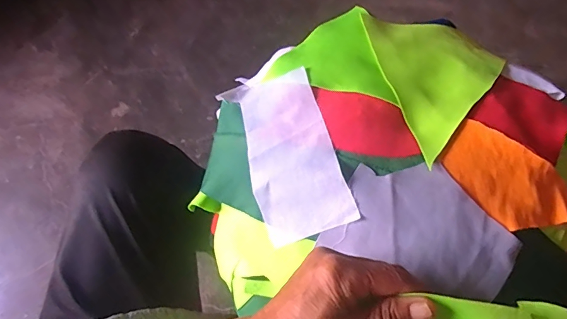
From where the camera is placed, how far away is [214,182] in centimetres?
42.4

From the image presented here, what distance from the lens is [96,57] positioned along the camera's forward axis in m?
1.03

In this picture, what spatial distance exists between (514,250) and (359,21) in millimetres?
263

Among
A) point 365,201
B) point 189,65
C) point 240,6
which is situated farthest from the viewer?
point 240,6

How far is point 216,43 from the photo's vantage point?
1004mm

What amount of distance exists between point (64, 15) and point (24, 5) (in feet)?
0.28

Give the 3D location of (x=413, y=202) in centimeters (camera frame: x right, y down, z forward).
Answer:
(10.5, 3.4, 34.4)

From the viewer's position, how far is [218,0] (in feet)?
3.54

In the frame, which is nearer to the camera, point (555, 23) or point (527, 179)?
point (527, 179)

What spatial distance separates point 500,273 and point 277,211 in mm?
185

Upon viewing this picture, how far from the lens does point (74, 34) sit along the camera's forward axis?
1.06 meters

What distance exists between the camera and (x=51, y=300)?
41.9cm

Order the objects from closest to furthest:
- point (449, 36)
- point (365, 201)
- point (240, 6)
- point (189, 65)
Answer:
point (365, 201), point (449, 36), point (189, 65), point (240, 6)

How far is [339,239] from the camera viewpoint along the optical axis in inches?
13.76

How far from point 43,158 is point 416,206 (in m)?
0.88

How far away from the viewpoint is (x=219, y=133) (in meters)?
0.45

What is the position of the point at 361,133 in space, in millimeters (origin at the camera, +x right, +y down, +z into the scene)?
(69, -23, 380)

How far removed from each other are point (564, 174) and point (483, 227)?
3.97 inches

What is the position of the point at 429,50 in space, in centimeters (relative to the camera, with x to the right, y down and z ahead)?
(14.4, -10.7, 42.2)

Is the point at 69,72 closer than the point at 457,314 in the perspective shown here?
No

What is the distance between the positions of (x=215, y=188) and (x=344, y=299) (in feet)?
0.65

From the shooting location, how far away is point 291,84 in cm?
41.6

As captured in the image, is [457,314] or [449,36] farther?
[449,36]
